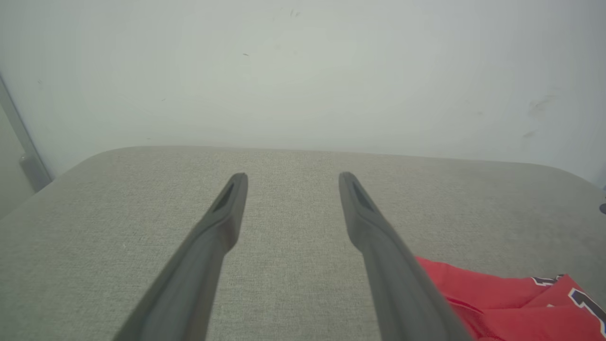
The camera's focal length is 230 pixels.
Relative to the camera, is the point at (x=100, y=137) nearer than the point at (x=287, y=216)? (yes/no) no
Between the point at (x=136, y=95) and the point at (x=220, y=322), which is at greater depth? the point at (x=136, y=95)
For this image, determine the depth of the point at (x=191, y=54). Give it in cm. 54.4 centimetres
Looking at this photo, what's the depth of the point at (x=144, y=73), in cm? 56.0 centimetres
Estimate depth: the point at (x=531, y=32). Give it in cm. 54.9 centimetres
